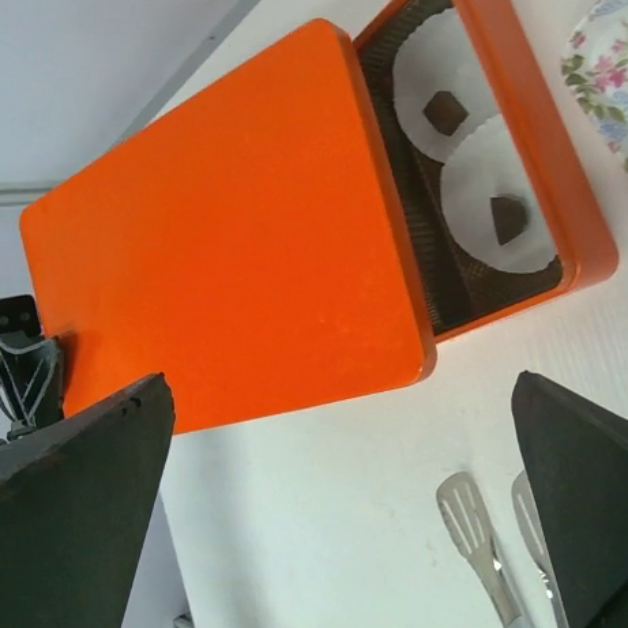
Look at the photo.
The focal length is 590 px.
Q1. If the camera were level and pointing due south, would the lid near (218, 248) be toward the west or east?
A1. east

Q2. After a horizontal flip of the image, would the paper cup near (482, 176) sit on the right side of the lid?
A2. no

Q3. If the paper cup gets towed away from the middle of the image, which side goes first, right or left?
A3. right

